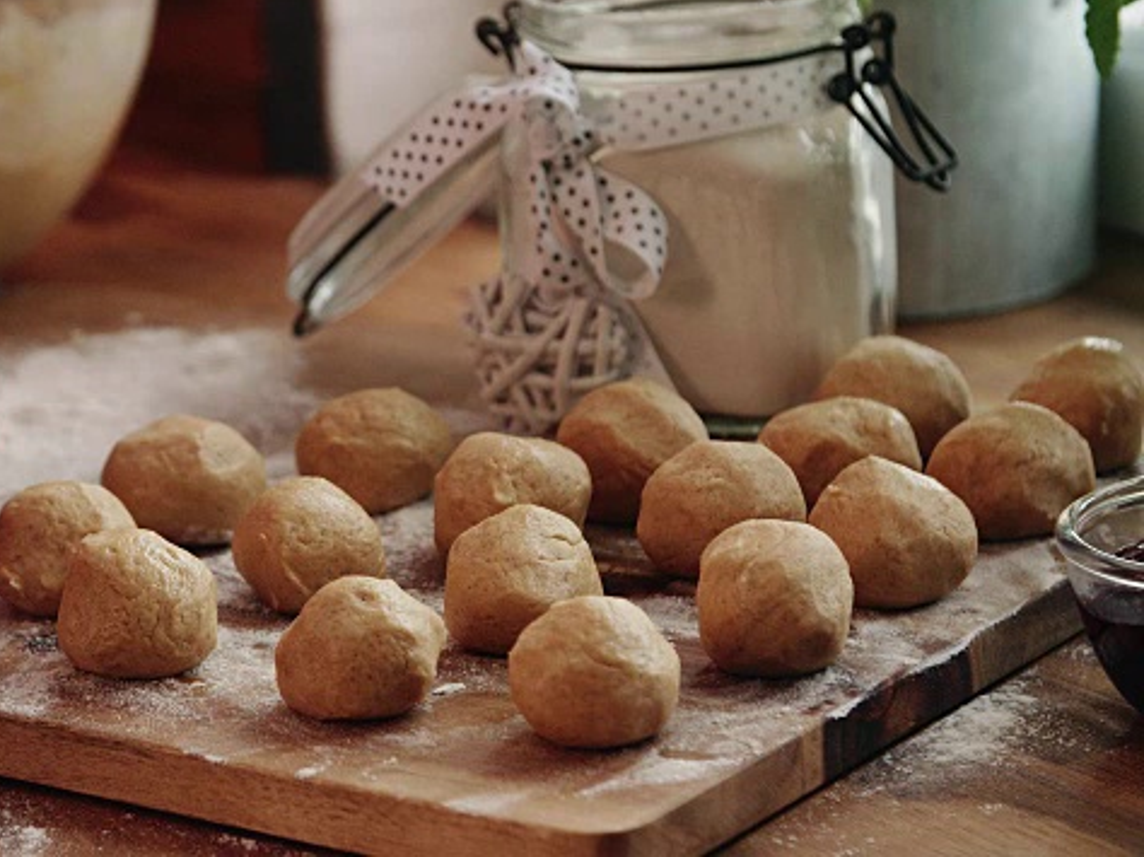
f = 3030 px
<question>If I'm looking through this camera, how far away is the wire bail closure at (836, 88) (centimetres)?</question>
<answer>77.3</answer>
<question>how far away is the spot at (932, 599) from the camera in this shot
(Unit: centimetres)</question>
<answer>68.4</answer>
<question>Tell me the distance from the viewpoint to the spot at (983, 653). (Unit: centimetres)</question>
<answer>66.3</answer>
